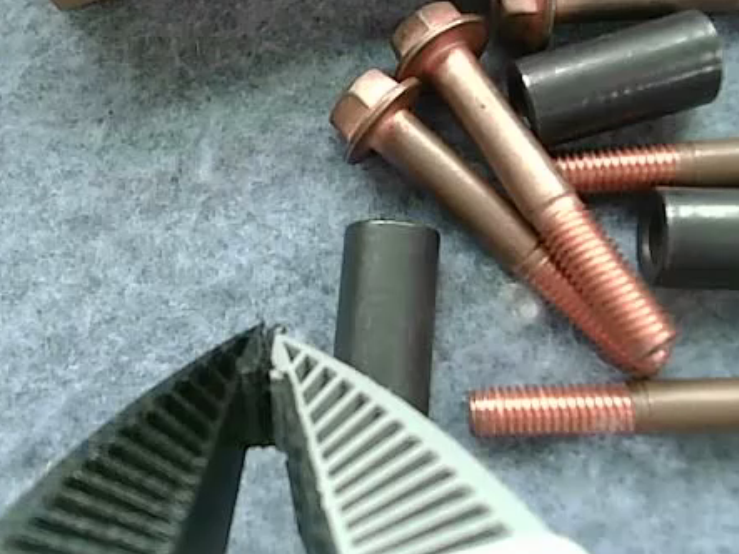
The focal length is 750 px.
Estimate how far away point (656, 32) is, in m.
0.135
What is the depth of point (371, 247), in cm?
13.4
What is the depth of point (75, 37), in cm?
17.0
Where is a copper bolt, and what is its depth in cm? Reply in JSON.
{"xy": [437, 40], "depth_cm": 14.0}
